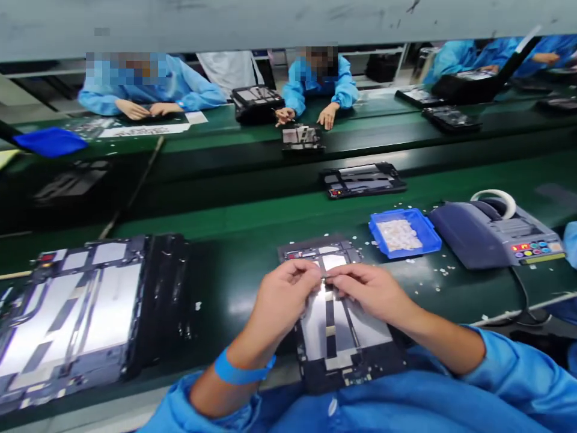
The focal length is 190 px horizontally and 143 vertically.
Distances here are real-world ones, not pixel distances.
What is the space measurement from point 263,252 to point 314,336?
9.65 inches

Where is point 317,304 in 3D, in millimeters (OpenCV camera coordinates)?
(51, 197, 322)

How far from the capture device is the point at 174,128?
95.1 cm

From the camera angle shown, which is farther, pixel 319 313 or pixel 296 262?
pixel 319 313

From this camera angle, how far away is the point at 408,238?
0.425m

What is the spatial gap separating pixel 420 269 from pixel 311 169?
0.619 meters

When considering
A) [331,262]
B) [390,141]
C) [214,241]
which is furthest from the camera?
[390,141]

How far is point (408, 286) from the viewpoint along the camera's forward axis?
0.367 meters

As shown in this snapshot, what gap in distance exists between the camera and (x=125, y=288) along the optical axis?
0.329 meters

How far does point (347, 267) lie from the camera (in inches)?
10.57

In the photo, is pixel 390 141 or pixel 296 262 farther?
pixel 390 141

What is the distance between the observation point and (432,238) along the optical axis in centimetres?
38.2

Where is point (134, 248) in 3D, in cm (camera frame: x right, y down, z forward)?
(-24.5, 6.9, 36.8)

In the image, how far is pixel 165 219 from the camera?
607mm

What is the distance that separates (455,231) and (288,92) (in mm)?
991

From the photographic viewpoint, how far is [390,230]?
0.444 m

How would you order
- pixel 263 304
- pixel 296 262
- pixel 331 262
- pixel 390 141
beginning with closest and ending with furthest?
pixel 263 304
pixel 296 262
pixel 331 262
pixel 390 141

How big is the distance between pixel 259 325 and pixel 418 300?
12.74 inches

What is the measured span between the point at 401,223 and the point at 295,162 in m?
0.493

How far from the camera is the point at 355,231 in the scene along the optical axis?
47.0 centimetres

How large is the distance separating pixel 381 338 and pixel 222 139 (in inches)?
39.77

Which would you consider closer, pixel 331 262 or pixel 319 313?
pixel 319 313

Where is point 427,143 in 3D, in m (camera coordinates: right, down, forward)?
(0.537, -0.378, 0.651)
